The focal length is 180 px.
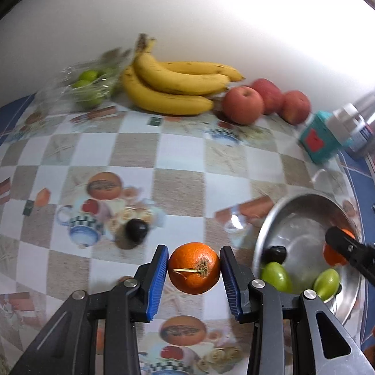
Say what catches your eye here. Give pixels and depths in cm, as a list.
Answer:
- worktop (177, 161): 24.0 cm

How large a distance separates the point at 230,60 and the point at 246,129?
0.17 meters

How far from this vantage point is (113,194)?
0.692ft

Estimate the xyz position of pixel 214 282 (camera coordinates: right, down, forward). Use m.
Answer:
(0.017, 0.060, 0.100)

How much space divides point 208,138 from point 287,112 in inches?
8.04

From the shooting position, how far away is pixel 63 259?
0.17 metres

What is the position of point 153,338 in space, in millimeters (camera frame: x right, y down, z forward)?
(-39, 164, 139)

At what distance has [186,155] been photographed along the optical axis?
247 mm

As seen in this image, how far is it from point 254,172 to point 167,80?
19.7 cm

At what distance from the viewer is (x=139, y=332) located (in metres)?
0.14

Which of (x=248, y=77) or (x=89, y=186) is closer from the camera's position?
(x=89, y=186)

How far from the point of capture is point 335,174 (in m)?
0.29

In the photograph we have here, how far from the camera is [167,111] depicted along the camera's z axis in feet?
0.90

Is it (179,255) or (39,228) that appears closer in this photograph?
(179,255)

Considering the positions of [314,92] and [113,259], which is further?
[314,92]

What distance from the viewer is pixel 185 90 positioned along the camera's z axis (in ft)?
0.83

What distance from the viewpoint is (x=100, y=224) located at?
0.632ft

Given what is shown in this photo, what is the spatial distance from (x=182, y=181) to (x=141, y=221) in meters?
0.08
